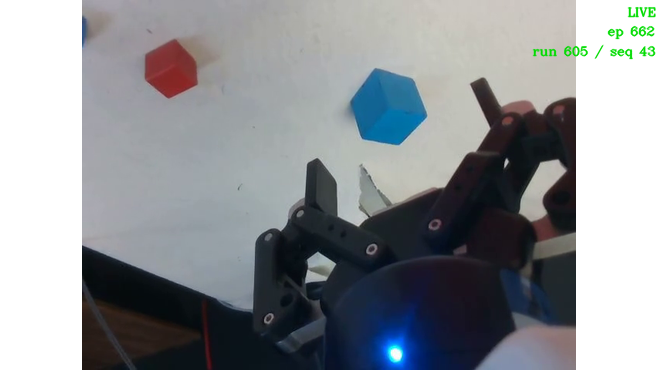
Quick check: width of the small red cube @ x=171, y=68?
44 millimeters
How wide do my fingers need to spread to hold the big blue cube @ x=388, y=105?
78 millimeters
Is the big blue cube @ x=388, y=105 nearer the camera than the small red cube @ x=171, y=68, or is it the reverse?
the small red cube
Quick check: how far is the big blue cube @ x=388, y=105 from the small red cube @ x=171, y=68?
189 millimeters
